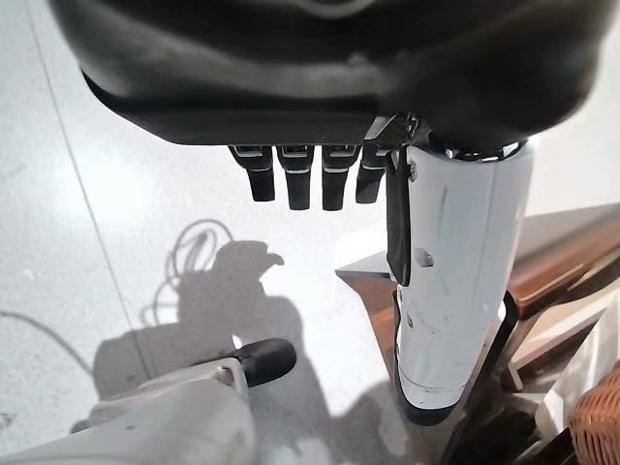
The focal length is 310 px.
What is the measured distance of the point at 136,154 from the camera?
588mm

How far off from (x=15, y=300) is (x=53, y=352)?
0.099 metres

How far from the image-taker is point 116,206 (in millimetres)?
553

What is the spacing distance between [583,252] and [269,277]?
0.455 metres

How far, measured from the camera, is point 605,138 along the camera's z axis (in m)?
0.914

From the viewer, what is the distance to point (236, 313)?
1.818 ft

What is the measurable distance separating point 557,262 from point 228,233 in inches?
19.40

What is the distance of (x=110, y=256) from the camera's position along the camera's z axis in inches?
20.76

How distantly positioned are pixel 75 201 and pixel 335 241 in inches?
18.45

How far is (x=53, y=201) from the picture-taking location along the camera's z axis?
531 mm

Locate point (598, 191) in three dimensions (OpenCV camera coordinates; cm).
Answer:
(75.8, -9.7, 84.9)

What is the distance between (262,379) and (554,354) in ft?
2.205

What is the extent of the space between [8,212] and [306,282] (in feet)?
1.670

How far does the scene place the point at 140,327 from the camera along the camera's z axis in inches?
20.07

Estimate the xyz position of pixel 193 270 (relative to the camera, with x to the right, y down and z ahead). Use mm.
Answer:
(-221, 77, 555)

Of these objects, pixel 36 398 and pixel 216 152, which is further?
pixel 216 152

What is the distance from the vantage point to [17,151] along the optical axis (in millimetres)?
541

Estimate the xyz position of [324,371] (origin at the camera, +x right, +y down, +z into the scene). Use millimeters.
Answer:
(10, 260, 565)

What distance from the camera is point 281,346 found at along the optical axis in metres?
0.550
